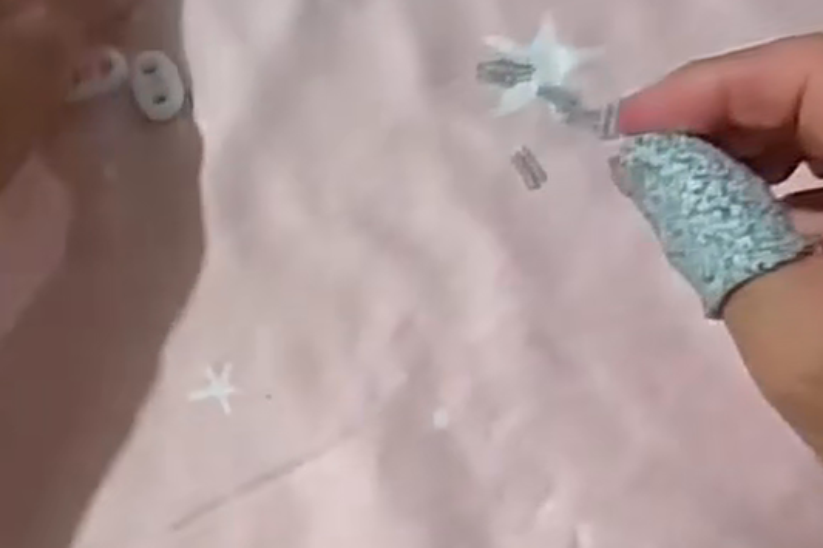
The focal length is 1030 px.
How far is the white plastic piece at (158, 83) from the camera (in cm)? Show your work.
Edges: (159, 51), (159, 123)
Real size ≈ 2.2 cm
Size in the image = 123 - 51 = 72 px
Distance from the camera = focal length × real size / size in the image = 1030 × 2.2 / 72 = 31.5 cm
